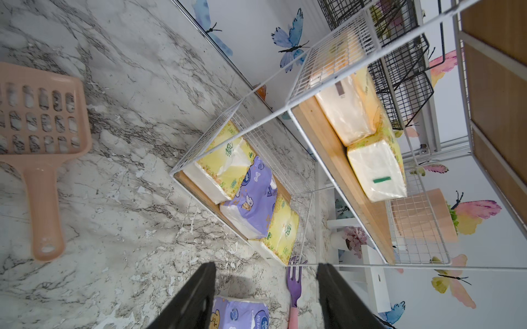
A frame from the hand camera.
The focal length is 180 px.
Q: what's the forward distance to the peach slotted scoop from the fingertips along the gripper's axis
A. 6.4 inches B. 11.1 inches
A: A
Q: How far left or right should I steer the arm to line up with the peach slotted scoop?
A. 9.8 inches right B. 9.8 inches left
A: B
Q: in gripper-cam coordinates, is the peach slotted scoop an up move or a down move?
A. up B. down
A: A
